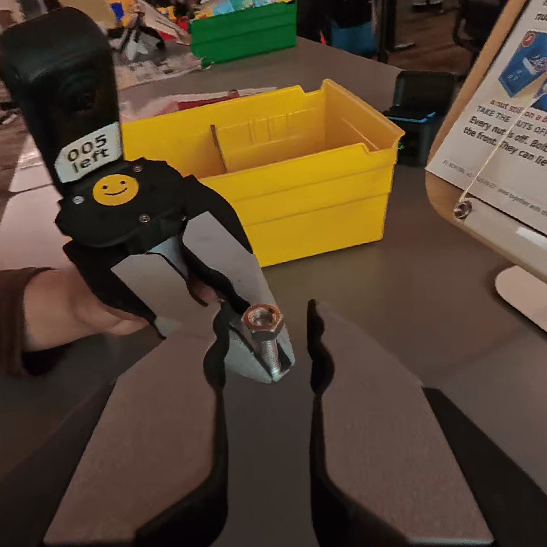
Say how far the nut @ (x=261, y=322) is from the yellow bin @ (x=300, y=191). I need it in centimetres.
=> About 20.6 centimetres
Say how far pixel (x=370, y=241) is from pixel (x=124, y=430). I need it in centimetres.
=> About 36.9 centimetres
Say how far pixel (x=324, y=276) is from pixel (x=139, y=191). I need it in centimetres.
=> About 19.6 centimetres
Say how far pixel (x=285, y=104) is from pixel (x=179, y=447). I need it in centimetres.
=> About 51.0 centimetres
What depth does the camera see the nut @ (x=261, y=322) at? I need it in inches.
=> About 7.3 inches
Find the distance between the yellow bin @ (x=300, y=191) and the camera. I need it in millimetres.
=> About 370 millimetres
